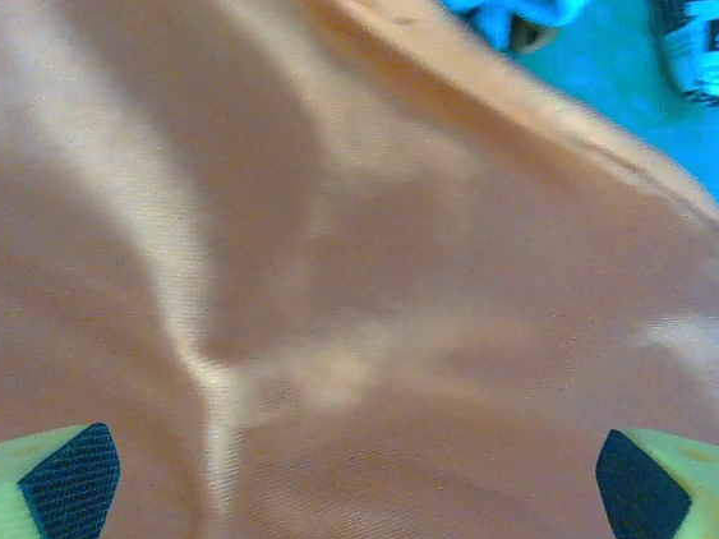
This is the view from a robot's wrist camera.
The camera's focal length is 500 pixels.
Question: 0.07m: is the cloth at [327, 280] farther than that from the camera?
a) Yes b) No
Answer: a

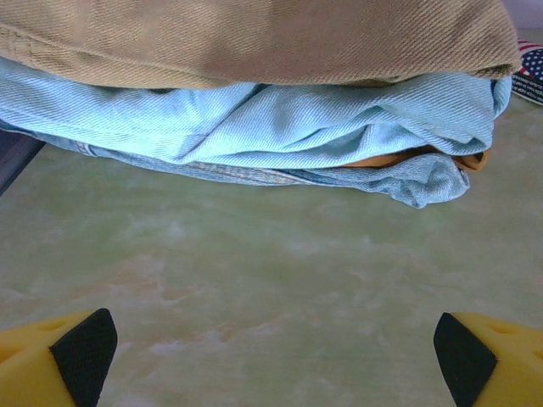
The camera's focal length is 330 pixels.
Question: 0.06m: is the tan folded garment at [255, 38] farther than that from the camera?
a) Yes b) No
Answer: a

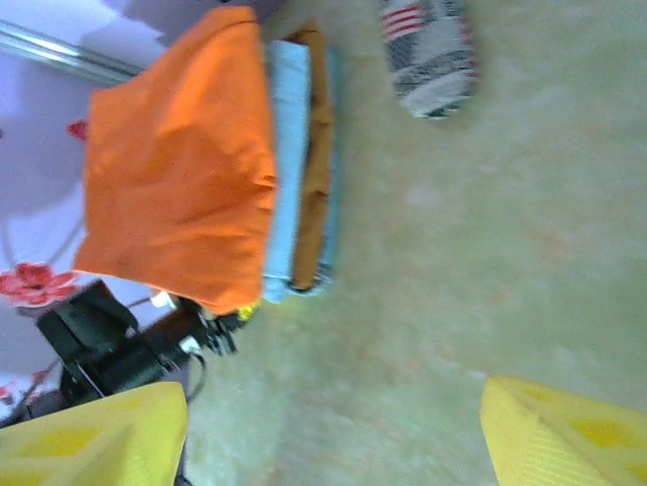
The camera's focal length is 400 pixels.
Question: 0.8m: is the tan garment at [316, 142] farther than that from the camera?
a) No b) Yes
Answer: a

